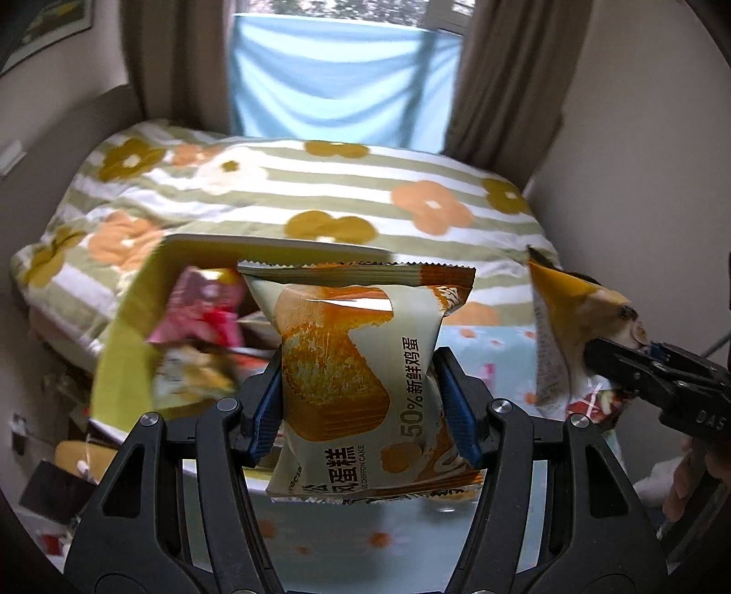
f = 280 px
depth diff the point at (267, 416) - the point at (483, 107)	-954 mm
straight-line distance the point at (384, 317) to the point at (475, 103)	1313 mm
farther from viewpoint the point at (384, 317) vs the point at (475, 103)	the point at (475, 103)
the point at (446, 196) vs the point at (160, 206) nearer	the point at (160, 206)
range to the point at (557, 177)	1032 mm
